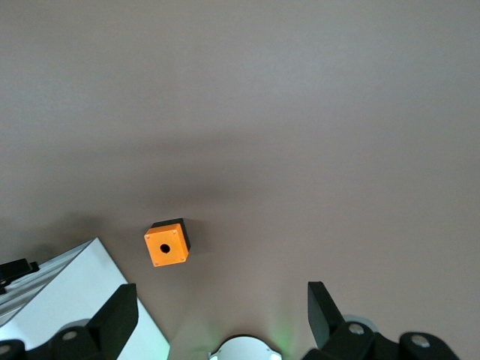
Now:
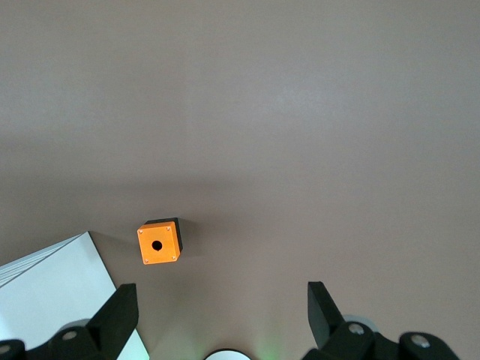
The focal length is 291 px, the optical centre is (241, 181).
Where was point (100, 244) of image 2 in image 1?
[111, 247]
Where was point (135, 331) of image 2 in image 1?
[151, 324]
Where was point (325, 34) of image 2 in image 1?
[321, 17]
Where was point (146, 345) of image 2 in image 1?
[166, 335]
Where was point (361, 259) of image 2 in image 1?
[368, 245]
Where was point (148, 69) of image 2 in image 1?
[138, 71]
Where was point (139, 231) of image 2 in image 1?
[146, 236]
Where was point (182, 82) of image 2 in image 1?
[174, 81]
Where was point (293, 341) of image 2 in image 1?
[305, 325]
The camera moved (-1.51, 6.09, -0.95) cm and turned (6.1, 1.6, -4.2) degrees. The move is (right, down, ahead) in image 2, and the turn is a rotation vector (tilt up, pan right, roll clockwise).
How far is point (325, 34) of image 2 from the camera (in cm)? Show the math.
Match in image 1: (321, 17)
Lens distortion: small
Without the rotation = (321, 17) rotated by (-6.1, -1.6, 4.2) degrees = (319, 62)
Parallax in y = 62 - 34 = 28 px
Pixels from centre = 62 - 181 = -119 px
Depth = (focal length · move down - pixels from centre · move ahead) / parallax = (291 · 6.09 - (-119) · (-0.95)) / 28 = (1772.19 - 113.05) / 28 = 1659.14 / 28 = 59.3 cm
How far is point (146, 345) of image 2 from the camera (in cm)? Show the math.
Match in image 1: (166, 335)
Lens distortion: small
Without the rotation = (166, 335) rotated by (-6.1, -1.6, 4.2) degrees = (139, 372)
Parallax in y = 372 - 345 = 27 px
Pixels from centre = 372 - 181 = 191 px
Depth = (focal length · move down - pixels from centre · move ahead) / parallax = (291 · 6.09 - 191 · (-0.95)) / 27 = (1772.19 - (-181.45)) / 27 = 1953.64 / 27 = 72.4 cm
